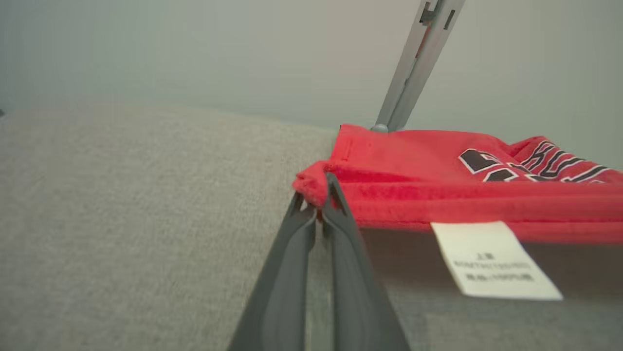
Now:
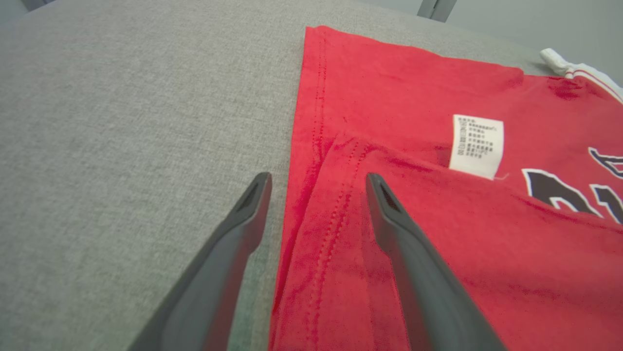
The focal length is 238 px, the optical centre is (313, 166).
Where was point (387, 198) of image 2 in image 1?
on the gripper
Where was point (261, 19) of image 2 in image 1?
[168, 233]
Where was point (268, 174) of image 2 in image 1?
moved
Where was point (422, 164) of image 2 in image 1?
moved
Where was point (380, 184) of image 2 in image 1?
moved
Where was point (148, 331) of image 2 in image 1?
on the gripper
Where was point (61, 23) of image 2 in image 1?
out of view
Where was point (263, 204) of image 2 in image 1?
moved
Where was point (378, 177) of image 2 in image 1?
moved
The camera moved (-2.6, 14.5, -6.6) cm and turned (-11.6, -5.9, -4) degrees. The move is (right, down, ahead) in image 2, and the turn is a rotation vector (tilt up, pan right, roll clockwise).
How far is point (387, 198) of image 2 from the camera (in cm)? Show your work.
Match in image 1: it moves with the camera, so can't triangulate
Depth ≈ 9.1 cm
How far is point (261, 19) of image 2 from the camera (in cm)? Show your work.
Match in image 1: (168, 233)
Lens distortion: small
Without the rotation = (168, 233) rotated by (11.6, 5.9, 4) degrees = (201, 172)
Parallax in y = 172 - 19 = 153 px
Pixels from centre = 172 - 166 = 6 px
Depth = (focal length * move down - pixels from centre * move ahead) / parallax = (238 * 14.5 - 6 * (-6.6)) / 153 = (3451 - (-39.6)) / 153 = 3490.6 / 153 = 22.8 cm
